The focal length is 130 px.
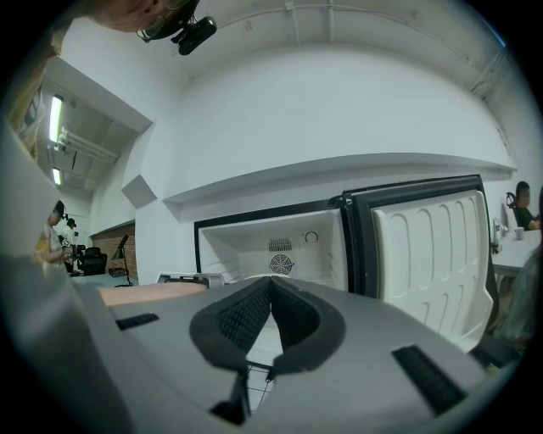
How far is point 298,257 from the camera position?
44.4 cm

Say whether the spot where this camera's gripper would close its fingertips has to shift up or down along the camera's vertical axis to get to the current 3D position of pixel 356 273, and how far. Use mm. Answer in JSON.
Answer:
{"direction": "down", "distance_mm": 42}

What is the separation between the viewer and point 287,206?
10.84 inches

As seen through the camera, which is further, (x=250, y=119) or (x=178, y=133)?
(x=178, y=133)

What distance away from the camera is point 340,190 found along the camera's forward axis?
23.33 inches

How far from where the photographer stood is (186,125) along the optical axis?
0.744 m

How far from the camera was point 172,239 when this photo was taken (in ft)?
2.413

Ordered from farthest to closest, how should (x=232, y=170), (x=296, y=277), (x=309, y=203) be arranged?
(x=232, y=170)
(x=296, y=277)
(x=309, y=203)

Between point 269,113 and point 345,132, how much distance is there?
1.329 ft

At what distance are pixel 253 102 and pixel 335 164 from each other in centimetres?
61.3

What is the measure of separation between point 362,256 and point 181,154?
3.364 feet

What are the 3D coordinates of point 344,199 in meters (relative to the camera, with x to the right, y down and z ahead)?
(0.124, -0.028, 0.200)

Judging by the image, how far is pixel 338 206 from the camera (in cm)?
23.7

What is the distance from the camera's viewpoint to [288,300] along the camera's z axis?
8.1 centimetres

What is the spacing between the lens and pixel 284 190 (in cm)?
65.8

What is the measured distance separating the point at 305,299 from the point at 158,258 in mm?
928

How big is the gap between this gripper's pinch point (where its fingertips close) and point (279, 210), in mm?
185

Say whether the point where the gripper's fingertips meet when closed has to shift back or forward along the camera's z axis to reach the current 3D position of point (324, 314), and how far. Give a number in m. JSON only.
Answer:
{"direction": "back", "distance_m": 0.053}

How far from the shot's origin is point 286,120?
55.3 centimetres

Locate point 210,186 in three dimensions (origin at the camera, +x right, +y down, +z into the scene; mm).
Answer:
(-327, -155, 637)

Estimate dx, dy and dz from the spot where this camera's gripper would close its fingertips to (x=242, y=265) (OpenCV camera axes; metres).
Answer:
(-0.115, 0.151, 0.391)

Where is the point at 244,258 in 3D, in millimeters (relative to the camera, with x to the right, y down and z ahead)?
(-112, 173, 506)

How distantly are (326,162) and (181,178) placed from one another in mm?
802

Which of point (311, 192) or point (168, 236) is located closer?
point (311, 192)

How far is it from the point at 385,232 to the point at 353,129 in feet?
1.883

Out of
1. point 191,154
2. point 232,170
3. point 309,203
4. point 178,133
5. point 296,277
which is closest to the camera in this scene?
point 309,203
